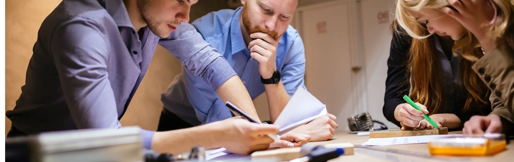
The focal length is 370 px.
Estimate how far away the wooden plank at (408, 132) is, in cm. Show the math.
Endpoints: (369, 135), (448, 131)
Real size ≈ 21.5 cm
Size in the image = sqrt((448 - 369)^2 + (135 - 131)^2) = 79 px
Distance = focal length * real size / size in the image = 370 * 21.5 / 79 = 100.7 cm
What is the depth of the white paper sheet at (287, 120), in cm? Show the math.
Endpoints: (207, 154), (327, 113)
Real size ≈ 35.2 cm
Size in the image = sqrt((327 - 207)^2 + (154 - 113)^2) = 127 px
Distance = focal length * real size / size in the image = 370 * 35.2 / 127 = 102.6 cm
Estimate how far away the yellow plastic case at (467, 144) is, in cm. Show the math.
Endpoints: (428, 149), (506, 143)
Real size ≈ 12.8 cm
Size in the image = sqrt((506 - 428)^2 + (149 - 143)^2) = 78 px
Distance = focal length * real size / size in the image = 370 * 12.8 / 78 = 60.7 cm
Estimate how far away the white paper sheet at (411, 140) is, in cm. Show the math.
Endpoints: (366, 141), (462, 135)
Real size ≈ 22.2 cm
Size in the image = sqrt((462 - 366)^2 + (141 - 135)^2) = 96 px
Distance = focal length * real size / size in the image = 370 * 22.2 / 96 = 85.6 cm
